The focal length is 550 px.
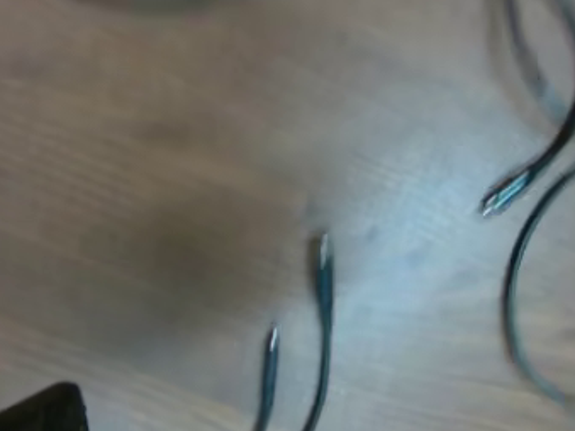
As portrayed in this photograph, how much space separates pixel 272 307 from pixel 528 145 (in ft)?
0.543

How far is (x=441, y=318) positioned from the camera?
297 mm

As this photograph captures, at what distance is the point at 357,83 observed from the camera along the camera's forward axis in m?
0.289

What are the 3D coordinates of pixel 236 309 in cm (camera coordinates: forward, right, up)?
(29.6, -2.6, -5.0)

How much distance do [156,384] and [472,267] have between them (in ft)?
0.593

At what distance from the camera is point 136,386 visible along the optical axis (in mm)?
298

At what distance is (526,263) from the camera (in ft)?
0.969

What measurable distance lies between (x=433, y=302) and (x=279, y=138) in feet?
0.401

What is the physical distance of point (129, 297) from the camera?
0.971ft

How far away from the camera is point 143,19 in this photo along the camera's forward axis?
0.287 metres

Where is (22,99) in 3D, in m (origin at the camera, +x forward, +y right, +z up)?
(0.289, -0.130, 0.058)

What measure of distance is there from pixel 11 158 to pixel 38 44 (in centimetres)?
5.8

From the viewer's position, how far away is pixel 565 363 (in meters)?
0.299

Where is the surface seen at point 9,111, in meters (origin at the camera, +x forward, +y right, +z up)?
(0.290, -0.137, 0.052)

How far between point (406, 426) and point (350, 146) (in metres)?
0.158

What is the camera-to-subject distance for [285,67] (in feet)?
0.947

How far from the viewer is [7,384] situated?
11.73 inches

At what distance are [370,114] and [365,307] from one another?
10.4cm
